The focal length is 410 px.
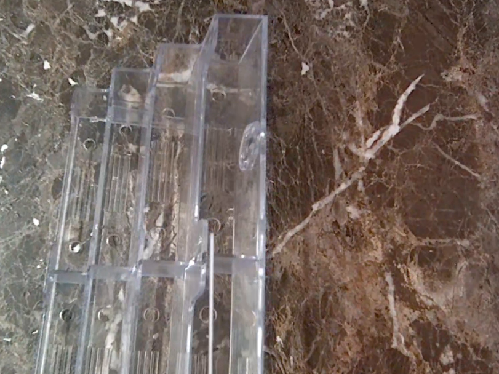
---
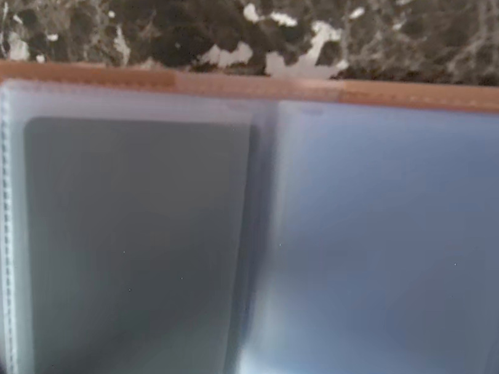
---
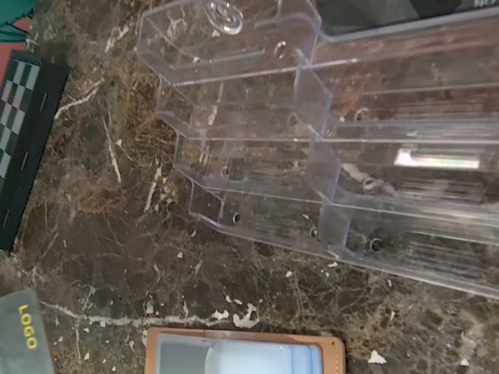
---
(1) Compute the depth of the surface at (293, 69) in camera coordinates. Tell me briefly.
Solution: Around 200 millimeters.
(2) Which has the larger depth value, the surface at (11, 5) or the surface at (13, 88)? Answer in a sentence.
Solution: That would be the surface at (11, 5).
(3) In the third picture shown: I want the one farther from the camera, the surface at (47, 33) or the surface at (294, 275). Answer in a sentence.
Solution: I'd go with the surface at (47, 33).
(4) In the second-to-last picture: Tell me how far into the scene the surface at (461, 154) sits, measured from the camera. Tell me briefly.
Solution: Close to 97 millimeters.
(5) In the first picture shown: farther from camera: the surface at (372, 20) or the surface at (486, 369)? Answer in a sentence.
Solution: I'd go with the surface at (372, 20).
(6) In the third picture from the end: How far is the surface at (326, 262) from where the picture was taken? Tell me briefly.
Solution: Approximately 260 millimeters.
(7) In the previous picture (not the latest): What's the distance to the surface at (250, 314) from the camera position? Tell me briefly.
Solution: Maybe 116 millimeters.
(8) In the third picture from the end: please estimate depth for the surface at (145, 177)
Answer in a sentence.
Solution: The camera is 254 millimeters from the surface at (145, 177).
